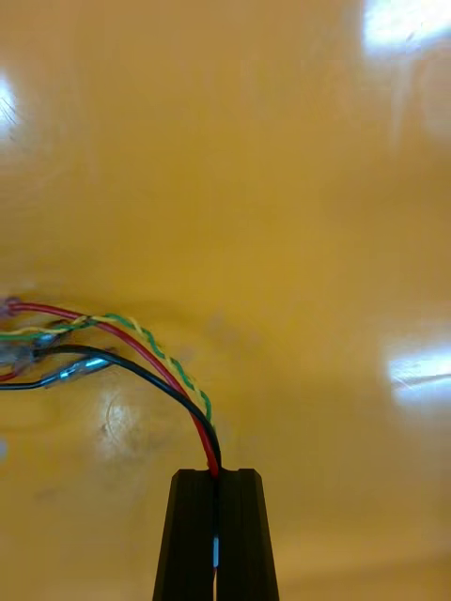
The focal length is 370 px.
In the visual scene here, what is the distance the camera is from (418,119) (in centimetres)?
8.8

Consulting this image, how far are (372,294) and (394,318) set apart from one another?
1.1cm

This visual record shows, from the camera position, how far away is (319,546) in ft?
0.47

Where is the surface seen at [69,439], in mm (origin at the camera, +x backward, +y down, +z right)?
(-119, 45, -48)

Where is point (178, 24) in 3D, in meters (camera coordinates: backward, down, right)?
(-0.079, -0.059, -0.008)

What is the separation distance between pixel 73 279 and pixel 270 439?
80 millimetres

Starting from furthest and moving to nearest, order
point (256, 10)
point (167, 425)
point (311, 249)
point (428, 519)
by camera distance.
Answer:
1. point (428, 519)
2. point (167, 425)
3. point (311, 249)
4. point (256, 10)

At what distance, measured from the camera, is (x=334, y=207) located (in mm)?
95

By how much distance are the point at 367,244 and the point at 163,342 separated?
0.06 m

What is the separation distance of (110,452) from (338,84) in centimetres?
12.4

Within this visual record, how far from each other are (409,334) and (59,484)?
125 millimetres

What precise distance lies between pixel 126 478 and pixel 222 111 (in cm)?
11.8

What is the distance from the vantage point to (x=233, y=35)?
3.15 inches

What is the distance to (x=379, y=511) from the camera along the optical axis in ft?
0.45

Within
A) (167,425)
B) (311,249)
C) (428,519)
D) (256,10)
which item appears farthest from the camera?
(428,519)

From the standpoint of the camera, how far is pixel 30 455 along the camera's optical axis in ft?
0.40

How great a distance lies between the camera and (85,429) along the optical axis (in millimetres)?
118

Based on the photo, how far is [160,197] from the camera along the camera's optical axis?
92 millimetres

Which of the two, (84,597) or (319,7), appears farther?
(84,597)

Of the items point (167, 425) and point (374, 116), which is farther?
point (167, 425)

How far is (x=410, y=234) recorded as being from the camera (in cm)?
9.8

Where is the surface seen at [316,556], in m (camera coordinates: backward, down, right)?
(-0.146, 0.102, 0.039)

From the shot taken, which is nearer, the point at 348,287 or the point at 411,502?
the point at 348,287
